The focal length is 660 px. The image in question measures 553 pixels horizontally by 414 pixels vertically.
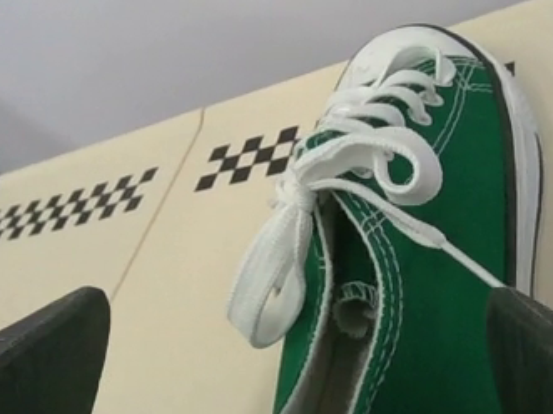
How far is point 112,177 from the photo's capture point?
44.9 cm

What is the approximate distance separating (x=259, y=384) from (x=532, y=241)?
11.2 cm

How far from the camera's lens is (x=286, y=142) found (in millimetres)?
363

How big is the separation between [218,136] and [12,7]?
28.3 centimetres

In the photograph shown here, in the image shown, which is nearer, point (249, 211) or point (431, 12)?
point (249, 211)

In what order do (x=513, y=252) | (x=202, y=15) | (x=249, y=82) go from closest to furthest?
(x=513, y=252) → (x=202, y=15) → (x=249, y=82)

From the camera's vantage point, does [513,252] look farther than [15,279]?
No

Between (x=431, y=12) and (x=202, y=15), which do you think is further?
(x=202, y=15)

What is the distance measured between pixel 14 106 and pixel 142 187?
355 mm

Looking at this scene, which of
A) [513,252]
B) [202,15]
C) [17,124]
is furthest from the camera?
[17,124]

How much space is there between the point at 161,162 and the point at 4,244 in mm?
139

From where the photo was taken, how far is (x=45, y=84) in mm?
643

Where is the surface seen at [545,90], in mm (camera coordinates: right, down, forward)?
(117, -50, 277)

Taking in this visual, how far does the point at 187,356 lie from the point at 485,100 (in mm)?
159

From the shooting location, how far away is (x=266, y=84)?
510mm

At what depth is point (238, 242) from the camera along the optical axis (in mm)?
320

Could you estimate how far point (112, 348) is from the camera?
31.3cm

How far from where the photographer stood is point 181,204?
37.5 centimetres

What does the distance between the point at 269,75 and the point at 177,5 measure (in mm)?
85

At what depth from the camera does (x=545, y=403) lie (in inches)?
4.32

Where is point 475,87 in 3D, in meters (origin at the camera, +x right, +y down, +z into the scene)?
(0.074, -0.044, 0.238)

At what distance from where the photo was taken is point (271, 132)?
14.88 inches

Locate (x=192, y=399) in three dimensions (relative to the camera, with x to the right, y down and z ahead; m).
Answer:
(-0.033, 0.076, 0.259)
